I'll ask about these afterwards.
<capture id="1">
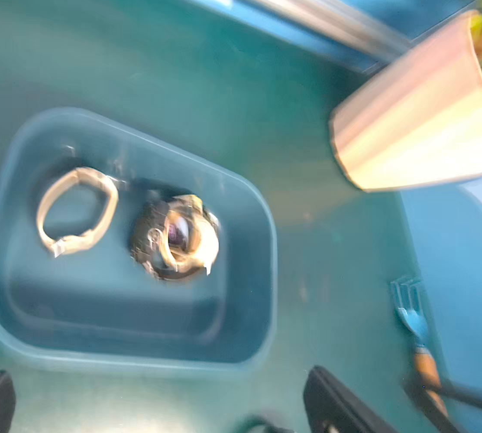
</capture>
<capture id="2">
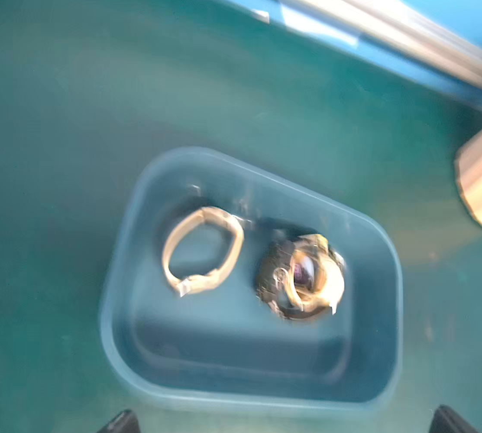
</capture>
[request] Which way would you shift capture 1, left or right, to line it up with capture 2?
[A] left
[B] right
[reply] [B]
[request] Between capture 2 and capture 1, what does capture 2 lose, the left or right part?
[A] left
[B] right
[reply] [B]
